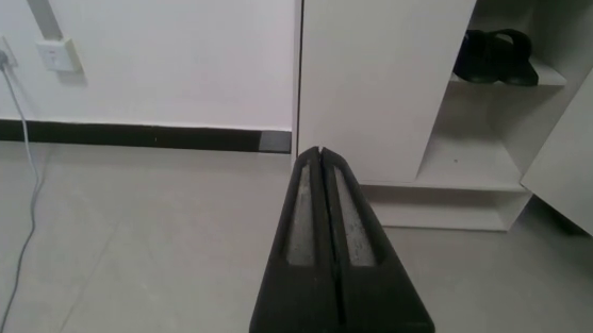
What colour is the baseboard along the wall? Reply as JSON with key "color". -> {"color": "black"}
Tell me the distance from the viewpoint to the point at (76,228). [inches] -> 32.6 inches
Let me know the depth of the point at (296,56). [inches] -> 21.8 inches
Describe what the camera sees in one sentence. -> A closed black gripper points out over a pale floor, with a white cabinet holding dark footwear on a shelf, a white wall with a dark baseboard, and a cable on the left.
The floor seen at (112,256): more than 20 inches from the lens or not? -> Yes
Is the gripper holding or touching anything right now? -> No, the gripper isn't holding or touching anything.
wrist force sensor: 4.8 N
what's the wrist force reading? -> 4.8 N
How far into the scene is the point at (324,34), counting from the camera (inches)? -> 21.3 inches
